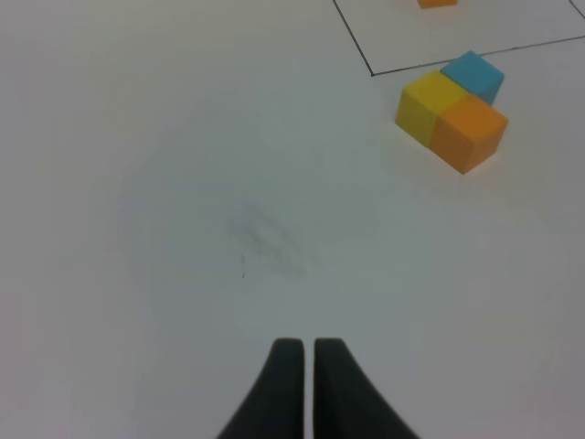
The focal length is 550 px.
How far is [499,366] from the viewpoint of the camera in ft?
1.09

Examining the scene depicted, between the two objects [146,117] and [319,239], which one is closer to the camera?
[319,239]

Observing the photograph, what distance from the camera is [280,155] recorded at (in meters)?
0.43

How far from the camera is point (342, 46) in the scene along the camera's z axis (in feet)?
1.66

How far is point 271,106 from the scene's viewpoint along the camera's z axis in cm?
46.1

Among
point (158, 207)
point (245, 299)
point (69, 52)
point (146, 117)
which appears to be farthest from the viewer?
point (69, 52)

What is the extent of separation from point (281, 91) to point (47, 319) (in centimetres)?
25.3

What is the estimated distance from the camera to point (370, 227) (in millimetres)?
390

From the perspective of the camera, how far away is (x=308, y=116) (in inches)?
17.88

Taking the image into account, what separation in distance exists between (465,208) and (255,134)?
0.558ft

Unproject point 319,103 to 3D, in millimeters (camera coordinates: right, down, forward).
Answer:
(23, -94, 462)

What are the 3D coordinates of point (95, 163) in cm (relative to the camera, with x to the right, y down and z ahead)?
(-15.1, -4.1, 43.1)

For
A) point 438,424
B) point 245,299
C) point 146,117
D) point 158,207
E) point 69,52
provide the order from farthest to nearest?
1. point 69,52
2. point 146,117
3. point 158,207
4. point 245,299
5. point 438,424

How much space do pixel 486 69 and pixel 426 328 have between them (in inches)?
8.32

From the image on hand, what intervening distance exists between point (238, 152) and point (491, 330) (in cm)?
22.2

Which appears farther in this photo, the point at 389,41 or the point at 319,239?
the point at 389,41

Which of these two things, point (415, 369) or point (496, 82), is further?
point (496, 82)

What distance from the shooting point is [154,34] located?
521mm

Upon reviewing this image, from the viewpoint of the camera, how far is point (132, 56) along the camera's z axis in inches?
19.83

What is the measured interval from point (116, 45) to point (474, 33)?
12.95 inches

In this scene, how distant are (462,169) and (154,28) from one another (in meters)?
0.31

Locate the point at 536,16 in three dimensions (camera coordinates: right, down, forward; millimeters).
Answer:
(233, -190, 534)

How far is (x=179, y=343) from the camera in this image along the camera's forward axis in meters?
0.34
